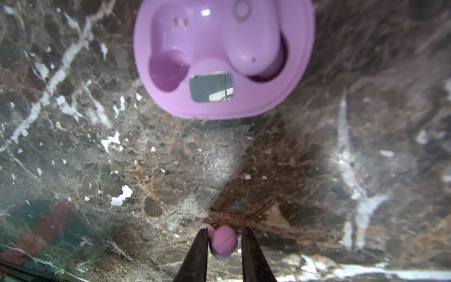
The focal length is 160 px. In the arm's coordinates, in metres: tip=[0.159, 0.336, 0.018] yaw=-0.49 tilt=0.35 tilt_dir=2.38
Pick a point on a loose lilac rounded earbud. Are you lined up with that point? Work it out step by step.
Loose lilac rounded earbud: at (223, 241)
Where the gripper would land: (222, 236)
Error right in the picture ≈ 0.002 m
Error up in the picture ≈ 0.005 m (measured in the arm's xy plane; from this camera angle, the point appears below the landing spot)
Picture right, in the arm's axes = (cos(yaw), sin(yaw)) = (cos(-0.49), sin(-0.49)) = (0.882, -0.471)
Picture up, in the arm's axes = (-sin(yaw), cos(yaw)) = (0.471, 0.882)
Move = error right · picture right + error up · picture up = 0.002 · (0.882, -0.471) + 0.005 · (0.471, 0.882) = (0.004, 0.003) m
New position = tip + move = (0.159, 0.336) + (0.004, 0.003) = (0.163, 0.339) m
Length of the move = √(0.004² + 0.003²) = 0.005 m
Lined up (within 0.02 m)? 0.005 < 0.02, so yes
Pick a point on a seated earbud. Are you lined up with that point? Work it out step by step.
Seated earbud: at (254, 48)
Where the gripper would land: (222, 236)
Error right in the picture ≈ 0.015 m
Error up in the picture ≈ 0.089 m
Picture right, in the arm's axes = (cos(yaw), sin(yaw)) = (cos(-0.49), sin(-0.49)) = (0.882, -0.471)
Picture up, in the arm's axes = (-sin(yaw), cos(yaw)) = (0.471, 0.882)
Move = error right · picture right + error up · picture up = 0.015 · (0.882, -0.471) + 0.089 · (0.471, 0.882) = (0.055, 0.071) m
New position = tip + move = (0.159, 0.336) + (0.055, 0.071) = (0.214, 0.407) m
Length of the move = √(0.055² + 0.071²) = 0.090 m
Lined up (within 0.02 m)? 0.090 ≥ 0.02, so no
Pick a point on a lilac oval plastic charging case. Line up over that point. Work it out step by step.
Lilac oval plastic charging case: at (243, 104)
Where the gripper would land: (222, 236)
Error right in the picture ≈ 0.012 m
Error up in the picture ≈ 0.075 m
Picture right, in the arm's axes = (cos(yaw), sin(yaw)) = (cos(-0.49), sin(-0.49)) = (0.882, -0.471)
Picture up, in the arm's axes = (-sin(yaw), cos(yaw)) = (0.471, 0.882)
Move = error right · picture right + error up · picture up = 0.012 · (0.882, -0.471) + 0.075 · (0.471, 0.882) = (0.046, 0.060) m
New position = tip + move = (0.159, 0.336) + (0.046, 0.060) = (0.205, 0.396) m
Length of the move = √(0.046² + 0.060²) = 0.076 m
Lined up before moving (within 0.02 m)? 0.076 ≥ 0.02, so no
